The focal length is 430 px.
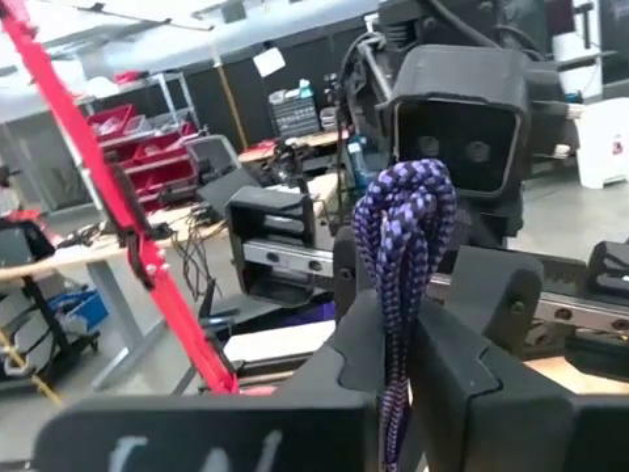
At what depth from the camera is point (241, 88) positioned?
4908 millimetres

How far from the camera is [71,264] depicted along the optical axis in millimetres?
2179

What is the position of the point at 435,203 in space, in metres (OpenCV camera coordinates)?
(0.025, -0.007, 0.085)

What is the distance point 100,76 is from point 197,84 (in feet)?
3.56

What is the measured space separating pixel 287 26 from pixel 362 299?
528.4 cm

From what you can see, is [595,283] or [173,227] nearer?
[595,283]

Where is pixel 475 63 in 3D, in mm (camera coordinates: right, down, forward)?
(58, -62, 148)

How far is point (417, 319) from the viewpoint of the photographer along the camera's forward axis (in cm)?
8.7

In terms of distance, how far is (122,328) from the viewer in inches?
112.12

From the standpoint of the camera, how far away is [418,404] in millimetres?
87

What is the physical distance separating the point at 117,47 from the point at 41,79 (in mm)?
5359

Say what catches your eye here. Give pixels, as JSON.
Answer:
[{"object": "cable", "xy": [404, 224]}, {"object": "purple coil", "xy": [393, 333]}]

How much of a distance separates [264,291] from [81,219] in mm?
5222

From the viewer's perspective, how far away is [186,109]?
4.96 meters

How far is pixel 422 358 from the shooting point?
0.08m

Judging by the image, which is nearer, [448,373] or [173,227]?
[448,373]

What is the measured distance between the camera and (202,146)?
10.755 feet

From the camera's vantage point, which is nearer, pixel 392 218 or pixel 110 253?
pixel 392 218
